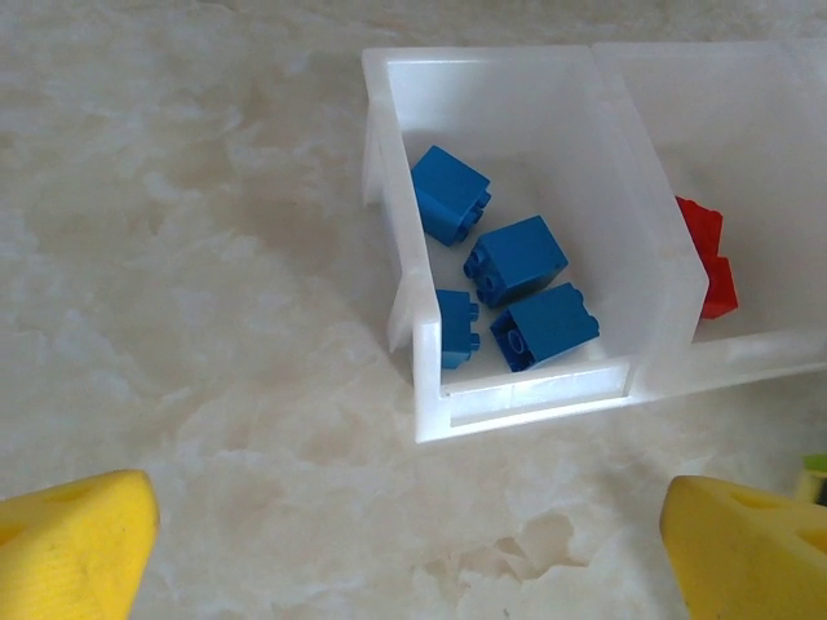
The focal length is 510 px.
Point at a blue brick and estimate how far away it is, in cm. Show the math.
Location: (514, 258)
Edges: (474, 280), (554, 240)
Span in the image = √((554 − 474)² + (280 − 240)²) = 89 px
Physical span ≈ 4.7 cm
Depth = focal length × physical span / span in the image = 510 × 4.7 / 89 = 26.9 cm
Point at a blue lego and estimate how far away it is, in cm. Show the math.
Location: (547, 323)
Edges: (499, 345), (582, 307)
Span in the image = √((582 − 499)² + (345 − 307)²) = 91 px
Physical span ≈ 4.7 cm
Depth = focal length × physical span / span in the image = 510 × 4.7 / 91 = 26.3 cm
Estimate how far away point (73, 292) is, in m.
0.258
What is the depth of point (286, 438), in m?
0.247
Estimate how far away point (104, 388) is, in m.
0.244
